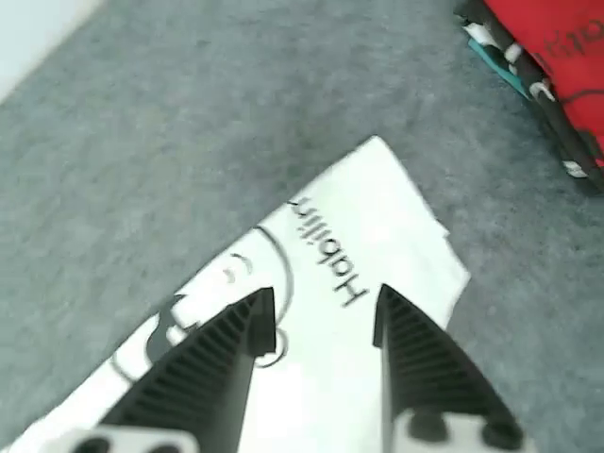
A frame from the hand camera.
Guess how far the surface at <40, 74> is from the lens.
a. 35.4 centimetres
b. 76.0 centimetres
a.
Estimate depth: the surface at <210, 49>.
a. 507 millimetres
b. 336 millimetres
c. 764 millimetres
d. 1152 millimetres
b.
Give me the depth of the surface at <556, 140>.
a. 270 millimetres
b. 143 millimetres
a.
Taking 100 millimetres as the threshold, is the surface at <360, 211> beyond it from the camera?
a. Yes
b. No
a.
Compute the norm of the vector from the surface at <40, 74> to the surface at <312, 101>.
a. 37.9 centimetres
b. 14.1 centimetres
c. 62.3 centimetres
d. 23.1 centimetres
d.
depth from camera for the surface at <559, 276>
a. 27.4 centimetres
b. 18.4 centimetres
a.
